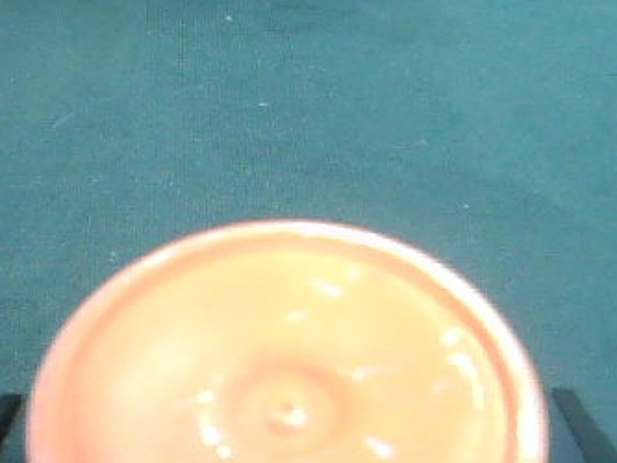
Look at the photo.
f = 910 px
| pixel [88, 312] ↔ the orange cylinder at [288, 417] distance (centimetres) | 2.5 |
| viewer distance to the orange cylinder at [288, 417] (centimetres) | 8.9 |
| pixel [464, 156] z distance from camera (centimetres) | 66.0 |
